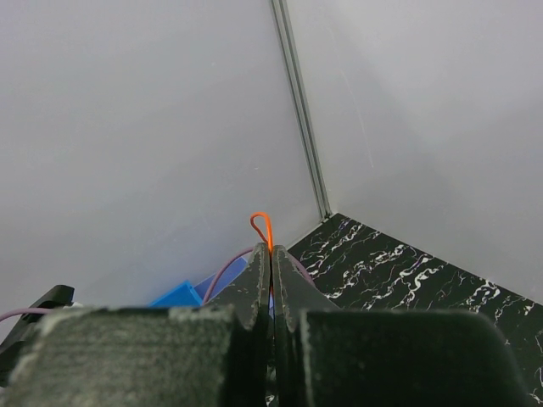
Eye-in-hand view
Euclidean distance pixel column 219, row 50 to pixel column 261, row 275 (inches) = 32
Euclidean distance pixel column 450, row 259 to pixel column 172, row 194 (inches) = 29
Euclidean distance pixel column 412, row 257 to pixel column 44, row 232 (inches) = 35
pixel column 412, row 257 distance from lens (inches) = 36
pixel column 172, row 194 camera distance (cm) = 85
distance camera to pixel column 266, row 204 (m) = 1.04
